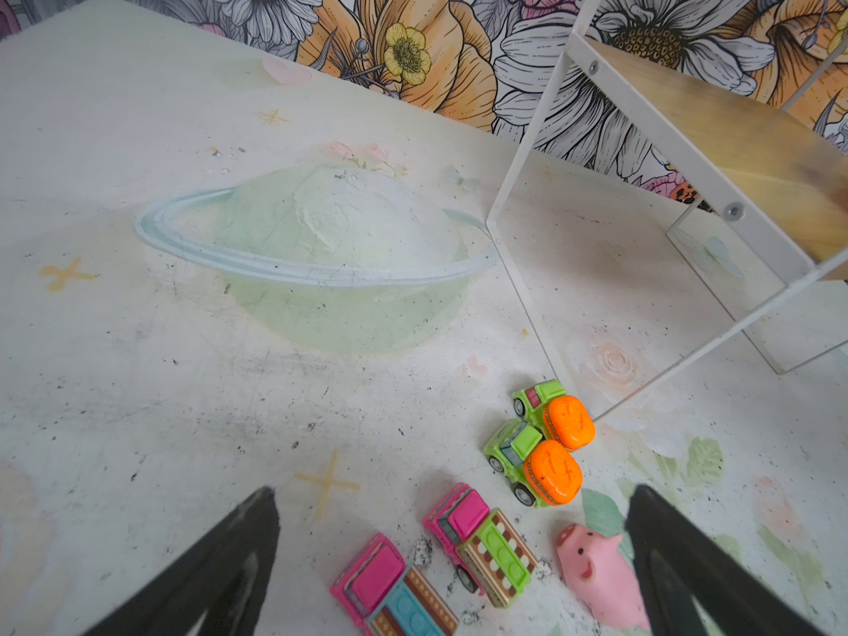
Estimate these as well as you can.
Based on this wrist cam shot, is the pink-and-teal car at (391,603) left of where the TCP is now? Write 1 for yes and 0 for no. 1
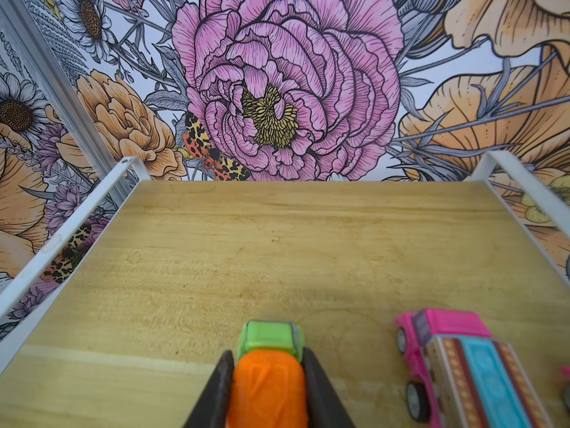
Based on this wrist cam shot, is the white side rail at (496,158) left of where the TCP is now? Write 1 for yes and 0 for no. 0
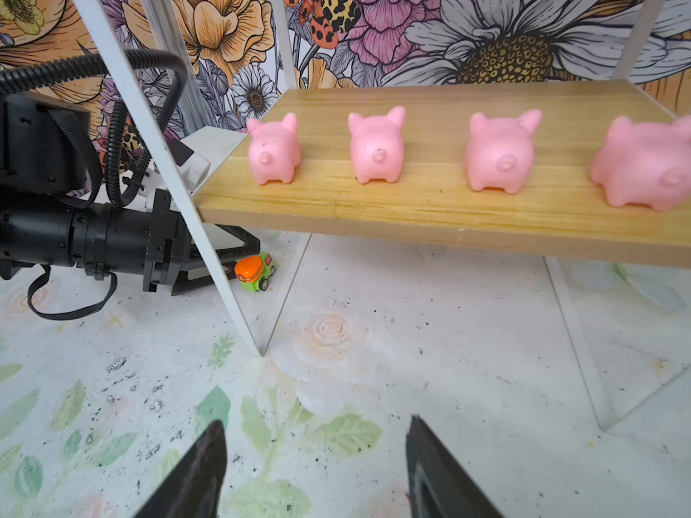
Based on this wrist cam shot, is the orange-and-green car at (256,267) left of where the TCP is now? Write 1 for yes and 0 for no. 1
